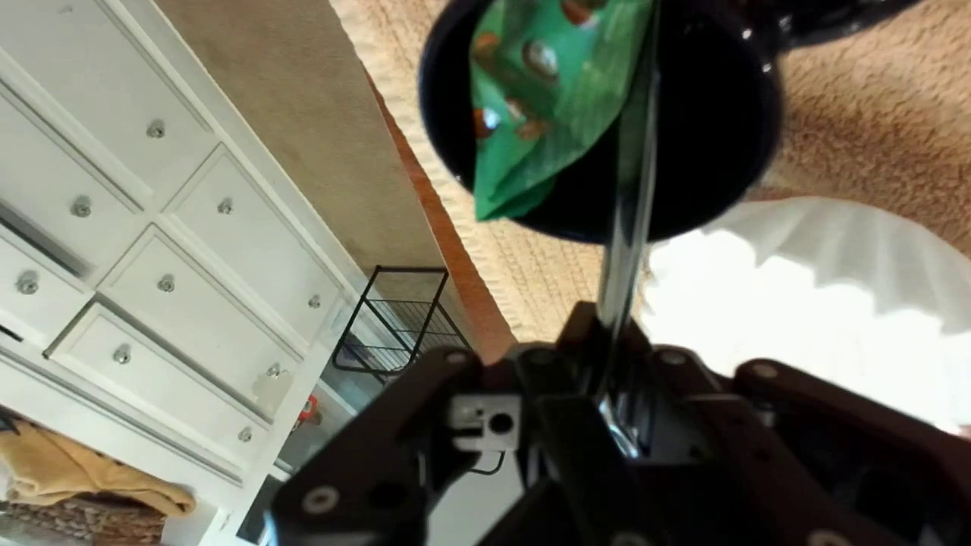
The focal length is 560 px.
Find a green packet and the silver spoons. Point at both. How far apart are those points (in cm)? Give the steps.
Green packet: pixel (557, 98), depth ≈ 12.9 cm
Silver spoons: pixel (630, 205), depth ≈ 14.2 cm
Gap in the image plane ≈ 3.1 cm
Depth gap = 14.2 − 12.9 = 1.3 cm
Straight-line distance = √(gap in the image plane² + depth gap²) = √(3.1² + 1.3²) = 3.4 cm
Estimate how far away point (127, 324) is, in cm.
125.0
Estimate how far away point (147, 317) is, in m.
1.291
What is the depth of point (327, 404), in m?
2.015
